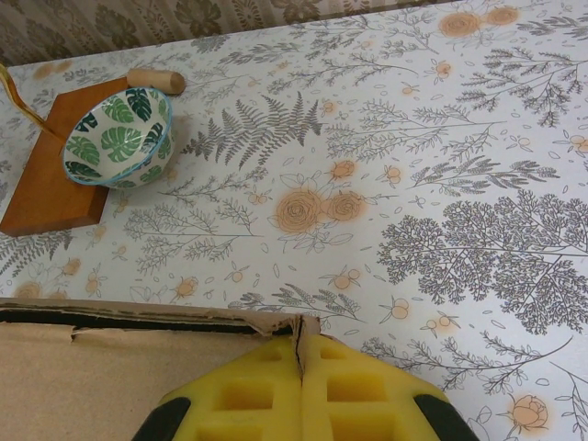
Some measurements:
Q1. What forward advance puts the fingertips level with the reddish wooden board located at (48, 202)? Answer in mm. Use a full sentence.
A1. Only counting the approach direction, the reddish wooden board located at (48, 202) is forward of the fingertip plane by 293mm.

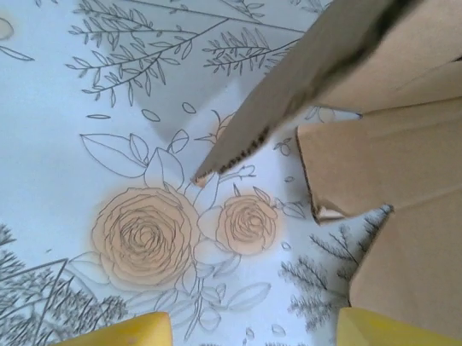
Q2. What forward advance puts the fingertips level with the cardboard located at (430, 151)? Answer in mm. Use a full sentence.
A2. Only counting the approach direction, the cardboard located at (430, 151) is forward of the fingertip plane by 105mm.

